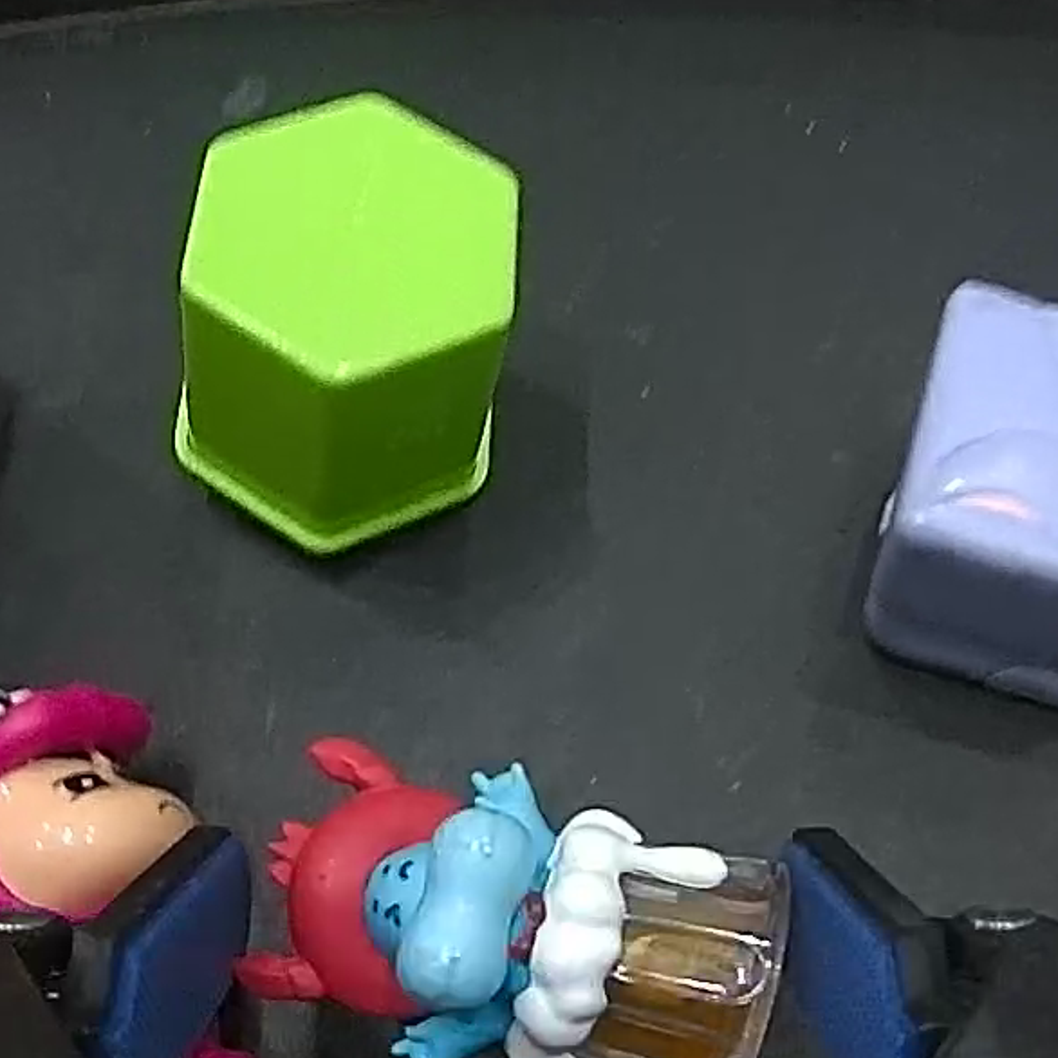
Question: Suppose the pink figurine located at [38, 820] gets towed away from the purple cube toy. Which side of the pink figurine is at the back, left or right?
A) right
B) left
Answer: A) right

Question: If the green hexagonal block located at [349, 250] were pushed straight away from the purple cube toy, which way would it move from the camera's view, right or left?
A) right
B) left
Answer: B) left

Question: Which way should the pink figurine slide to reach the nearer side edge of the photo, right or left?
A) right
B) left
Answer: B) left

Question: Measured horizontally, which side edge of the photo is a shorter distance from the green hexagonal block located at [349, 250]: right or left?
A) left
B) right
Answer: A) left

